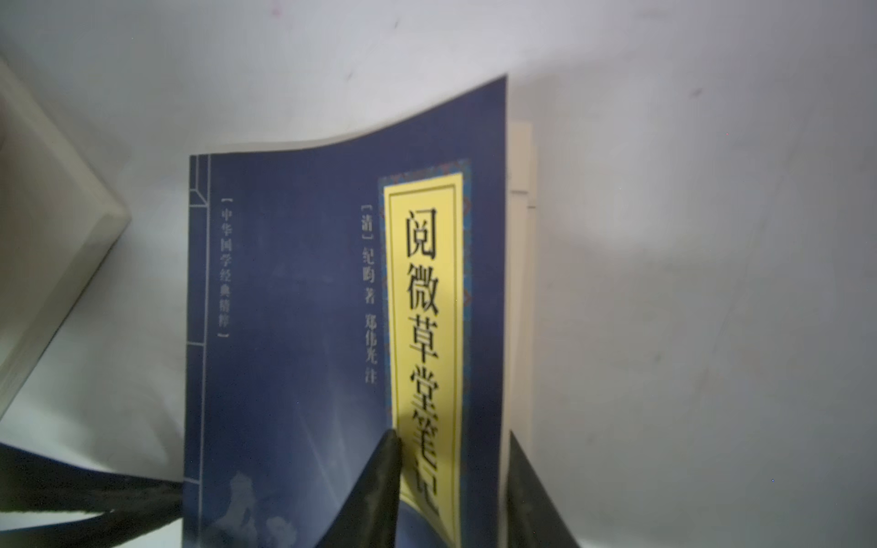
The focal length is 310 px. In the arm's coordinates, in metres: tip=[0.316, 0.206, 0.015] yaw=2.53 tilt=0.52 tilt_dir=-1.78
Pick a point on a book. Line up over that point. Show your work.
Book: at (361, 275)
Where the gripper would land: (440, 447)
Offset right in the image ≈ -0.025 m
Offset up in the image ≈ 0.050 m
Image right, in the arm's axes = (cos(yaw), sin(yaw)) = (cos(2.53), sin(2.53)) = (-0.819, 0.574)
Image up, in the arm's axes = (-sin(yaw), cos(yaw)) = (-0.574, -0.819)
Move = offset right × image right + offset up × image up = -0.025 × (-0.819, 0.574) + 0.050 × (-0.574, -0.819) = (-0.008, -0.055) m
Goal = tip + move = (0.316, 0.206) + (-0.008, -0.055) = (0.308, 0.151) m
Distance to move = √((-0.008)² + (-0.055)²) = 0.056 m
Already lined up (within 0.02 m)? 0.056 ≥ 0.02, so no
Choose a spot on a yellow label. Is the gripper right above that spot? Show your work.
Yellow label: at (425, 204)
Where the gripper would land: (440, 447)
Offset right in the image ≈ -0.002 m
Offset up in the image ≈ 0.068 m
Image right, in the arm's axes = (cos(yaw), sin(yaw)) = (cos(2.53), sin(2.53)) = (-0.819, 0.574)
Image up, in the arm's axes = (-sin(yaw), cos(yaw)) = (-0.574, -0.819)
Move = offset right × image right + offset up × image up = -0.002 × (-0.819, 0.574) + 0.068 × (-0.574, -0.819) = (-0.037, -0.057) m
Goal = tip + move = (0.316, 0.206) + (-0.037, -0.057) = (0.279, 0.149) m
Distance to move = √((-0.037)² + (-0.057)²) = 0.068 m
Lined up (within 0.02 m)? 0.068 ≥ 0.02, so no
